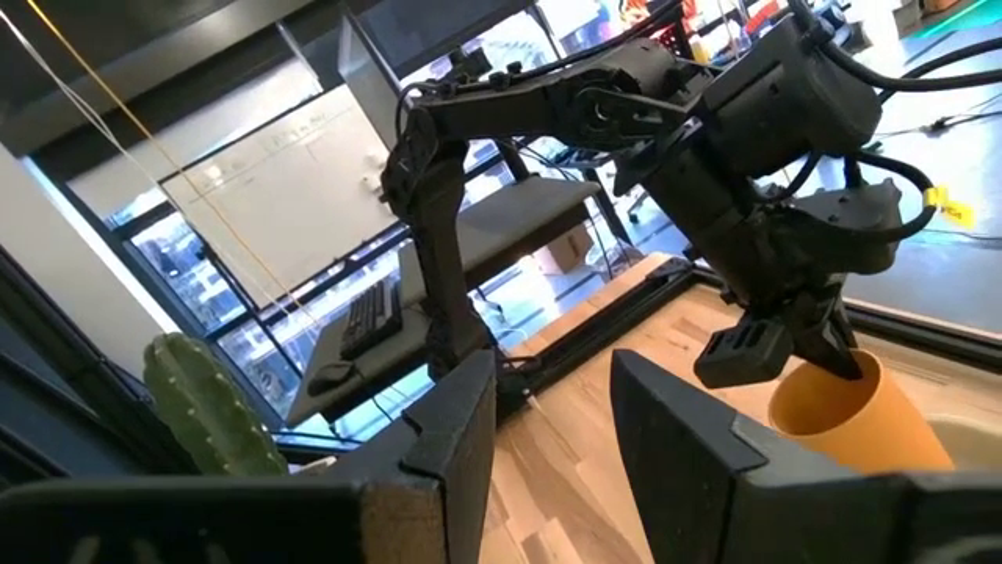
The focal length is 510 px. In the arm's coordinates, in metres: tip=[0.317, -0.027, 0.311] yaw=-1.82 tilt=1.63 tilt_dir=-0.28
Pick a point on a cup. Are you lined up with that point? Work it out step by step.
Cup: at (868, 428)
Going straight down, the gripper lands: below the image
Error right in the image ≈ 0.111 m
Error up in the image ≈ 0.147 m
Image right, in the arm's axes = (cos(yaw), sin(yaw)) = (cos(-1.82), sin(-1.82)) = (-0.247, -0.969)
Image up, in the arm's axes = (-sin(yaw), cos(yaw)) = (0.969, -0.247)
Move = error right × image right + error up × image up = 0.111 × (-0.247, -0.969) + 0.147 × (0.969, -0.247) = (0.115, -0.144) m
New position = tip + move = (0.317, -0.027) + (0.115, -0.144) = (0.432, -0.171) m
Length of the move = √(0.115² + (-0.144)²) = 0.184 m
Lined up (within 0.02 m)? 0.184 ≥ 0.02, so no
